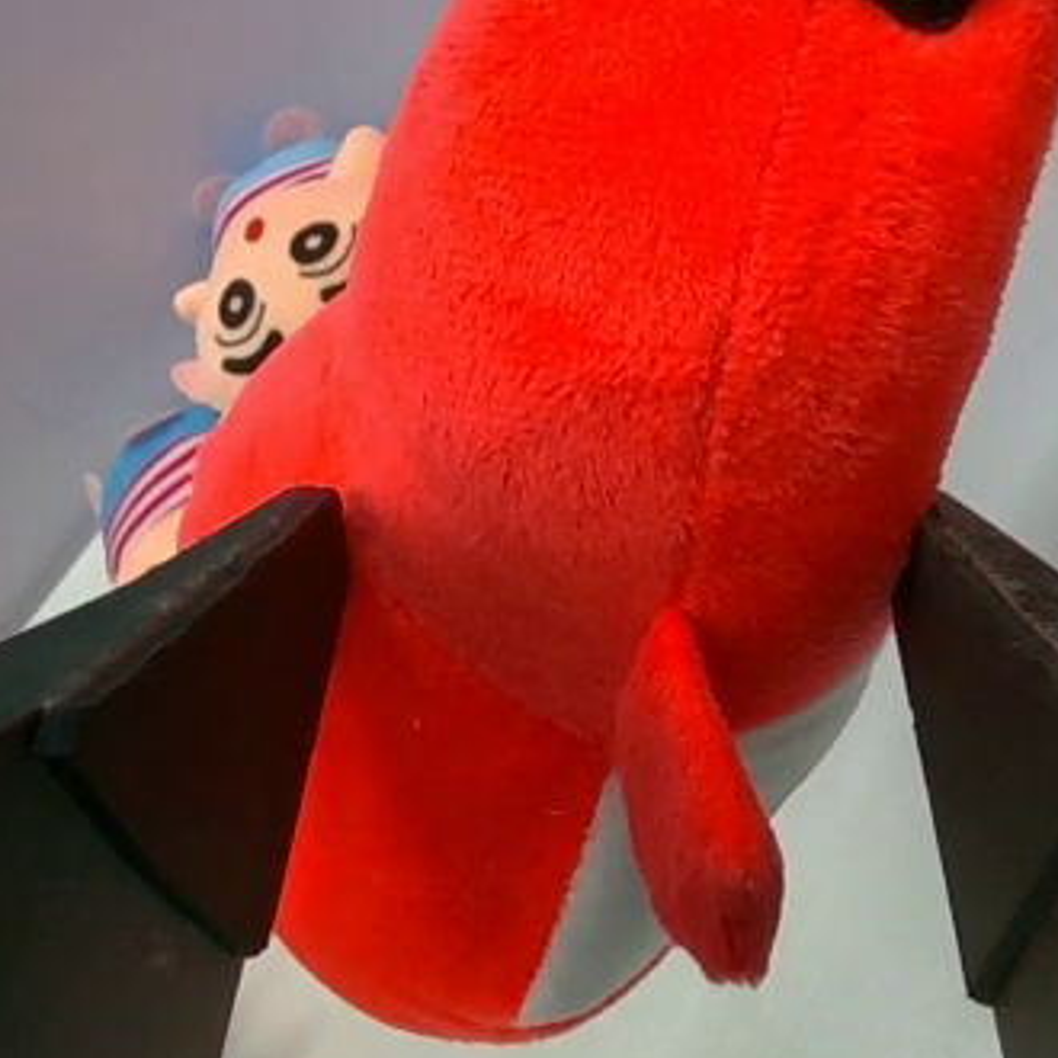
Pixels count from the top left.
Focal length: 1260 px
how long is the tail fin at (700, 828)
About 3.1 centimetres.

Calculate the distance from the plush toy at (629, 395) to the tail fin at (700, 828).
About 3.9 centimetres.

